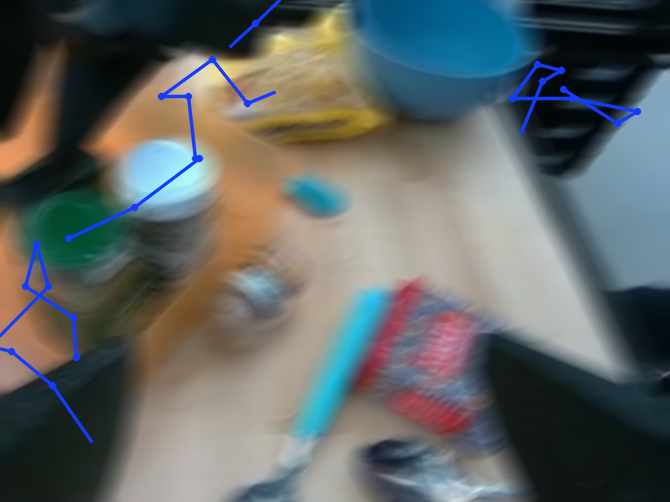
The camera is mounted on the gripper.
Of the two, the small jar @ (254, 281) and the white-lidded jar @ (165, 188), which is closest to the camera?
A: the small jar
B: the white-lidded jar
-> B
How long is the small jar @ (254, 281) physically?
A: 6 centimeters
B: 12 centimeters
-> A
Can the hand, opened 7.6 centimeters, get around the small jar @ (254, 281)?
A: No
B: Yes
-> B
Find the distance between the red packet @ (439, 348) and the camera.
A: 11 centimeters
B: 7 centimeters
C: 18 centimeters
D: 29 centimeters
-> D
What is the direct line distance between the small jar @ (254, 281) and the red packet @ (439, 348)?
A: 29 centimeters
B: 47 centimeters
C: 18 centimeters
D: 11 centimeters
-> D
